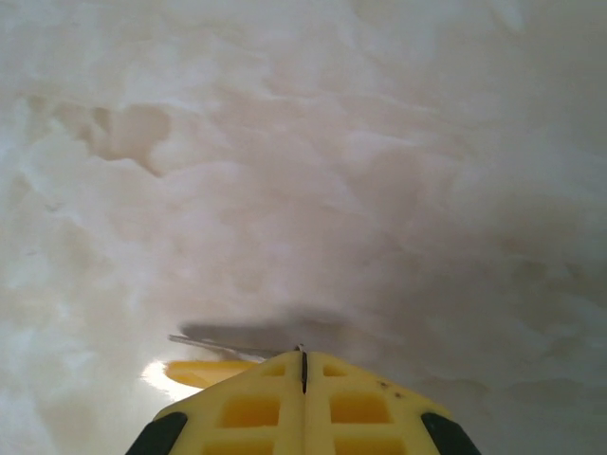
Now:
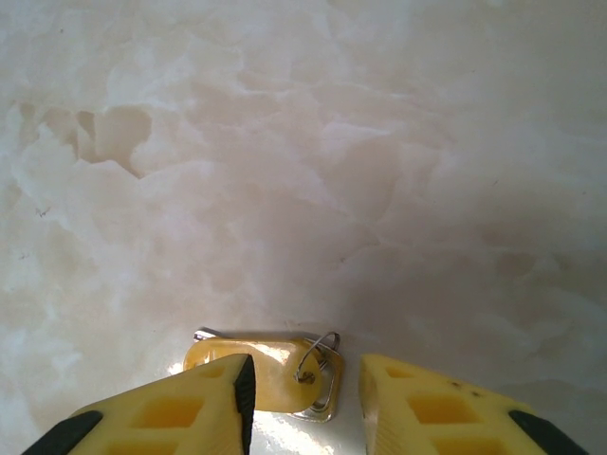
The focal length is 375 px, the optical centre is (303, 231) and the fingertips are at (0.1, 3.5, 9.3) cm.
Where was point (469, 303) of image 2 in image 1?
[486, 306]
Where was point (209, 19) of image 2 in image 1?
[232, 22]
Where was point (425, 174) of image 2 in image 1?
[447, 185]
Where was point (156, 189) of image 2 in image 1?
[176, 188]
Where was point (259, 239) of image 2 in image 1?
[285, 243]
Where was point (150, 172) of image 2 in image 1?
[170, 171]
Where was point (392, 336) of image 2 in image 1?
[412, 336]
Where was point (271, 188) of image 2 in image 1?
[297, 192]
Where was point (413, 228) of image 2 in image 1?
[435, 236]
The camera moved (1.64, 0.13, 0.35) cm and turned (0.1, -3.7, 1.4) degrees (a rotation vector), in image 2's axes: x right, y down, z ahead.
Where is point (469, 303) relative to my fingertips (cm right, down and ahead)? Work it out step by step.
Same point in image 1: (486, 306)
Lens distortion: small
With the camera's turn undone = (486, 306) rotated by (-0.1, 3.7, -1.4) degrees = (519, 304)
Parallax in x = 519 − 469 = 50 px
Pixels from centre = 519 − 303 = 216 px
Depth = (focal length × move right − pixels from centre × move ahead) ÷ parallax = (375 × 1.64 − 216 × 0.35) ÷ 50 = (615 − 75.6) ÷ 50 = 539.4 ÷ 50 = 10.8 cm
Right of the camera = (x − centre x) × depth ÷ focal length = (469 − 303) × 10.8 ÷ 375 = 4.8 cm
Down from the camera = (y − centre y) × depth ÷ focal length = (303 − 231) × 10.8 ÷ 375 = 2.1 cm
Offset = (right, down, depth) − fingertips = (4.8, 2.1, 10.8) − (0.1, 3.5, 9.3) = (4.7, -1.4, 1.5) cm
If I closed now, would that point be between the fingertips? no
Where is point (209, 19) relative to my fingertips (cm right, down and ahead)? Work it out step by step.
Same point in image 1: (232, 22)
Lens distortion: small
With the camera's turn undone = (232, 22) rotated by (-0.1, 3.7, -1.4) degrees = (252, 27)
Parallax in x = 252 − 209 = 43 px
Pixels from centre = 252 − 303 = -51 px
Depth = (focal length × move right − pixels from centre × move ahead) ÷ parallax = (375 × 1.64 − (-51) × 0.35) ÷ 43 = (615 − (-17.85)) ÷ 43 = 632.85 ÷ 43 = 14.7 cm
Right of the camera = (x − centre x) × depth ÷ focal length = (209 − 303) × 14.7 ÷ 375 = -3.7 cm
Down from the camera = (y − centre y) × depth ÷ focal length = (19 − 231) × 14.7 ÷ 375 = -8.3 cm
Offset = (right, down, depth) − fingertips = (-3.7, -8.3, 14.7) − (0.1, 3.5, 9.3) = (-3.8, -11.8, 5.4) cm
If I closed now, would that point be between the fingertips? no
